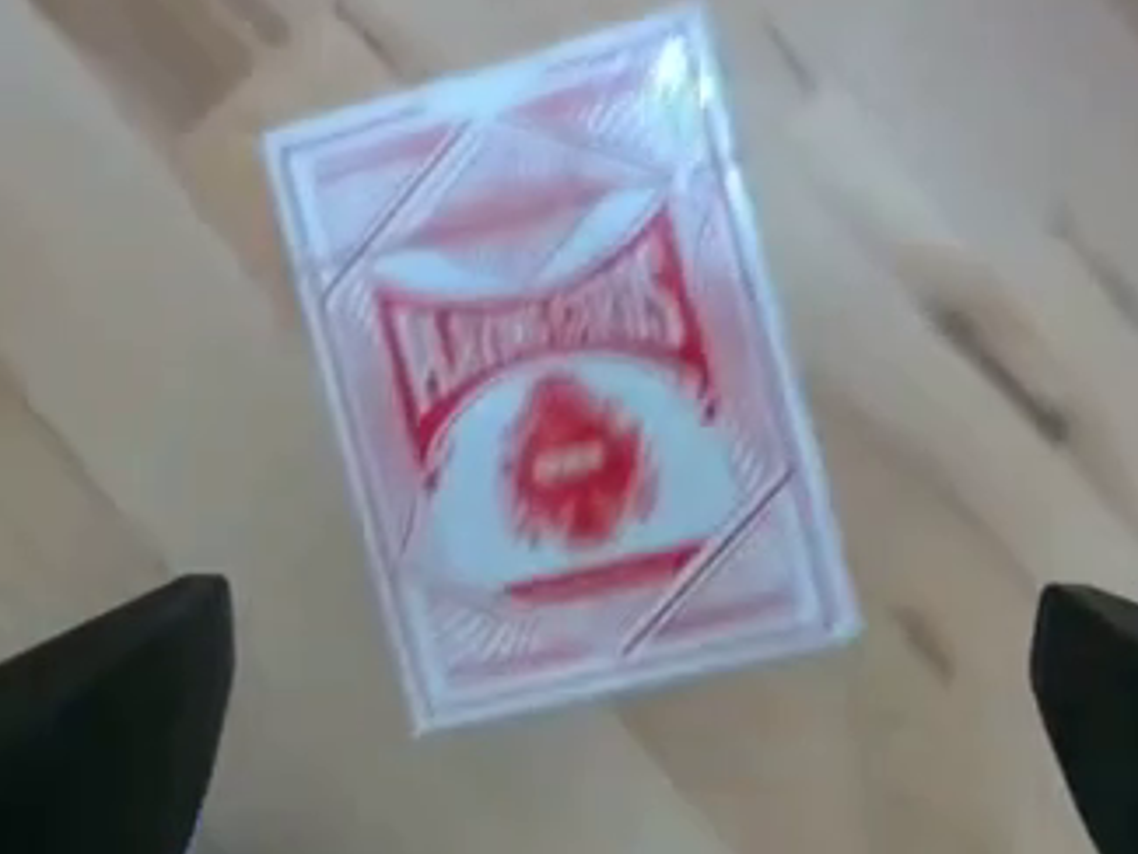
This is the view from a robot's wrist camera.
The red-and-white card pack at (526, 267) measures 7.2 centimeters across.
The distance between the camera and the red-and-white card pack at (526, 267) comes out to 18.1 centimeters.
